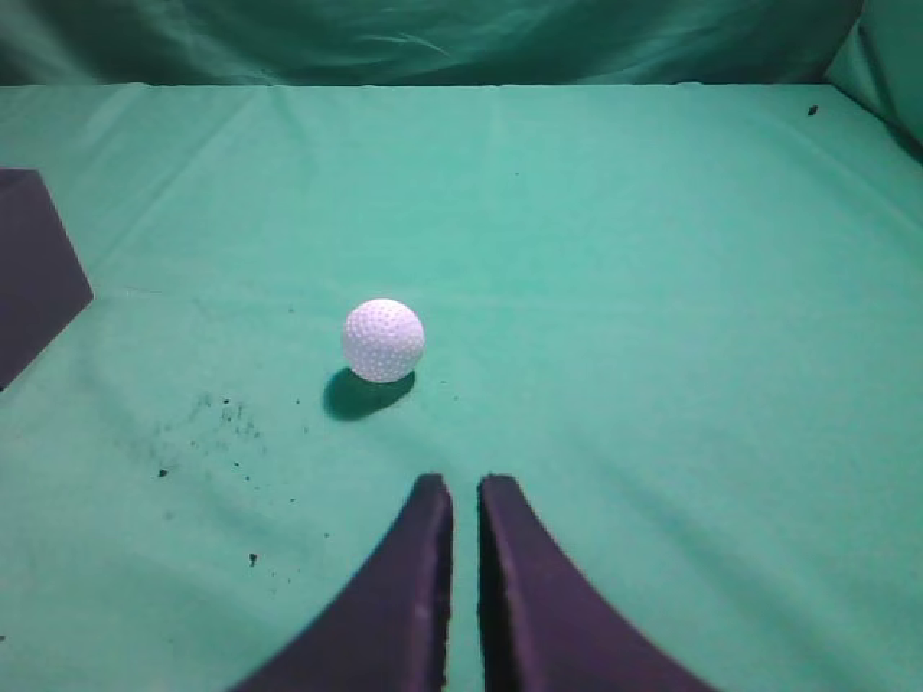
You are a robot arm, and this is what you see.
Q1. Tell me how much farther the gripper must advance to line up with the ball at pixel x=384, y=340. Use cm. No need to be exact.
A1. ~18 centimetres

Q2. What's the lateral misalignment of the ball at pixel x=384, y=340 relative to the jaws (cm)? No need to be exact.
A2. left by 3 centimetres

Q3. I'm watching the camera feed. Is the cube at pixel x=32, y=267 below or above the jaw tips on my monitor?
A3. above

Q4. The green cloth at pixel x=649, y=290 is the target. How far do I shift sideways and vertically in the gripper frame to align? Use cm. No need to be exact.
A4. right by 11 centimetres; down by 7 centimetres

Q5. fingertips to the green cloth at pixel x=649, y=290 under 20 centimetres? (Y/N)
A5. N

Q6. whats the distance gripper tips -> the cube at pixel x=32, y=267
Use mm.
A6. ~330 millimetres

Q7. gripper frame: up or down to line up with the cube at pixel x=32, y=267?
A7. down

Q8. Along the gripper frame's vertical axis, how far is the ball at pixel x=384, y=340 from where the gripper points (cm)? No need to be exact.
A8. down by 7 centimetres

